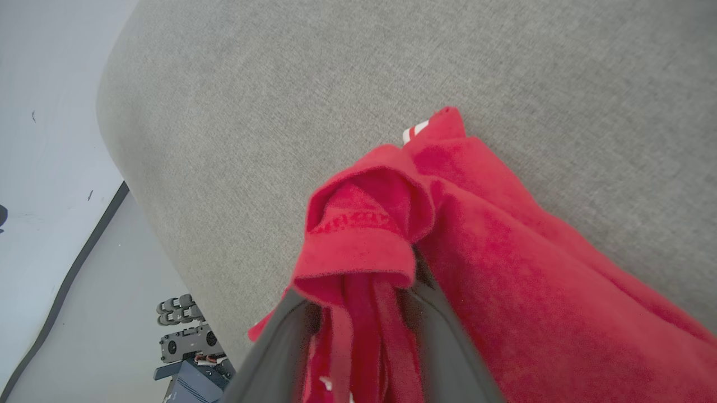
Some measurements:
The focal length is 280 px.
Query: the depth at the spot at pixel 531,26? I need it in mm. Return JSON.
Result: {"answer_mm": 136}
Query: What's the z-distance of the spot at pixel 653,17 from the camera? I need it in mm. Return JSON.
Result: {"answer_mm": 117}
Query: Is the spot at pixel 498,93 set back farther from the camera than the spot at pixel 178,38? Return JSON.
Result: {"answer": false}
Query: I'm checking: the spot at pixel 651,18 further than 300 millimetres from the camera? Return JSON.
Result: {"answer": false}
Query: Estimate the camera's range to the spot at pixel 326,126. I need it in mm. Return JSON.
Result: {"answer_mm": 176}
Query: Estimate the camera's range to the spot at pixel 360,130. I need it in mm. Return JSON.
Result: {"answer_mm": 166}
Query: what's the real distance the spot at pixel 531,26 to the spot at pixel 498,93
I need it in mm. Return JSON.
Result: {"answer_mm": 39}
